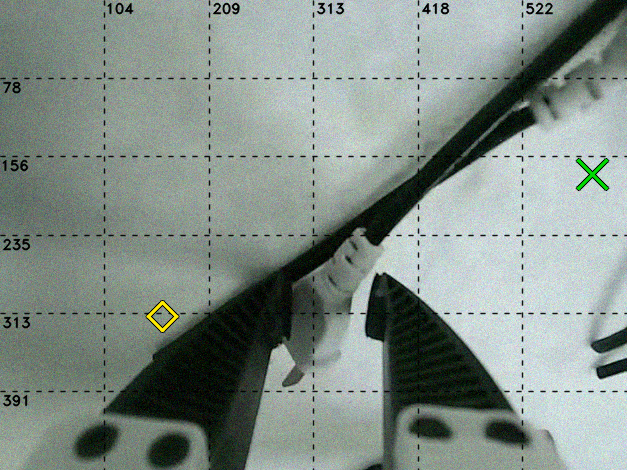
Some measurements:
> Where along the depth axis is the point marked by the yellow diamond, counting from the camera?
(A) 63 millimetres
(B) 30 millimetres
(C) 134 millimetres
(C) 134 millimetres
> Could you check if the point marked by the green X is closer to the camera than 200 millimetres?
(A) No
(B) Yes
(B) Yes
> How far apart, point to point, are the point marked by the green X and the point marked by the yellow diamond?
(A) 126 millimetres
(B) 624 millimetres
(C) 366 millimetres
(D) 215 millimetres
(A) 126 millimetres
